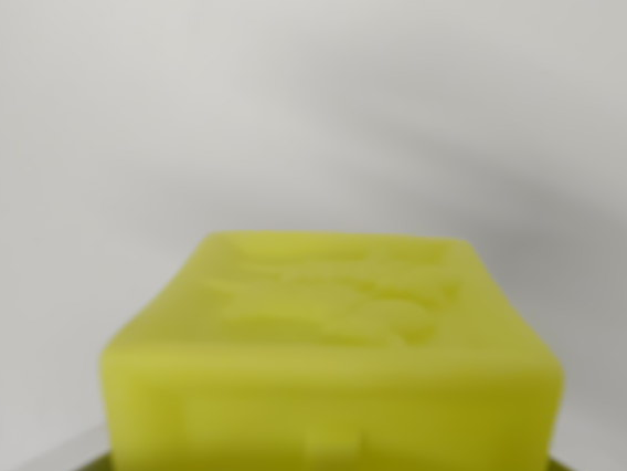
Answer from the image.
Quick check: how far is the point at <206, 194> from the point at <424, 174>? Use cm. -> 11.5
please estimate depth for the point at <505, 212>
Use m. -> 0.295
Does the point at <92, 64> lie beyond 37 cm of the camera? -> no
